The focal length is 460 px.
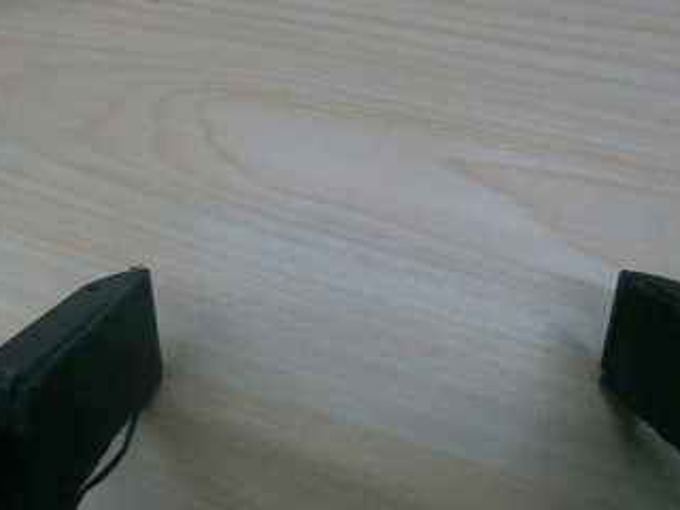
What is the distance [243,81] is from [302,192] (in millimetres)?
44

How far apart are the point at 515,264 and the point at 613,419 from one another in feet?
0.122

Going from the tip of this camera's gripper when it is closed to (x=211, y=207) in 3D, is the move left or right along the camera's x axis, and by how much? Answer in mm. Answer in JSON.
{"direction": "left", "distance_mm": 40}

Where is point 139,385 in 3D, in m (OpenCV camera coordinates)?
(-0.033, 0.022, 0.076)

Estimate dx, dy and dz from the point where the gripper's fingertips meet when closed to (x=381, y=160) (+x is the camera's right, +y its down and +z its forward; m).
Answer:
(0.003, -0.032, 0.010)

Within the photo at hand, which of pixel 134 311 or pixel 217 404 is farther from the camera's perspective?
pixel 217 404

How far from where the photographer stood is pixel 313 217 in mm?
114

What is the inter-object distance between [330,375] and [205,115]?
0.081 m

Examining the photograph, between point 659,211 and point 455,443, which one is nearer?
point 455,443

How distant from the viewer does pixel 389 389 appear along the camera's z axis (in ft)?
0.313

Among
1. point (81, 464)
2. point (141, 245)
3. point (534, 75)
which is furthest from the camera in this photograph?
point (534, 75)

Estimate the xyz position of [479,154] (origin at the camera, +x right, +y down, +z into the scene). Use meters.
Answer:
(0.037, -0.027, 0.124)

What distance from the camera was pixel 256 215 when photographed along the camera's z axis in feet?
0.376

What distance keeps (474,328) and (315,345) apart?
35 mm

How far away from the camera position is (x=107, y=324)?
0.067m

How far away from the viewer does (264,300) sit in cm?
10.4

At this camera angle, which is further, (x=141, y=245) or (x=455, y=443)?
(x=141, y=245)

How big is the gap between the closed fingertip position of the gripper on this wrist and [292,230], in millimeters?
23

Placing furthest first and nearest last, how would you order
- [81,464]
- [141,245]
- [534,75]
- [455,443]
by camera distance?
[534,75] > [141,245] > [455,443] > [81,464]

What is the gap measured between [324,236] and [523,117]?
0.067 metres

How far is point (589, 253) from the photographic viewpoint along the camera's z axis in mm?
109

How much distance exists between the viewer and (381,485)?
0.087 m

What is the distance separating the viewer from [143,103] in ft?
0.435

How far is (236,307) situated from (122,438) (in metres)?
0.034

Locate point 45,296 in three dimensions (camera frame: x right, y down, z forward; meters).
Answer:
(-0.068, 0.010, 0.105)

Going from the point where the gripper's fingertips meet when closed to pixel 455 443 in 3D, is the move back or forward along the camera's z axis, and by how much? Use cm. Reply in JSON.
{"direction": "back", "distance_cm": 2.2}

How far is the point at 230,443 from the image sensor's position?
9.1 centimetres
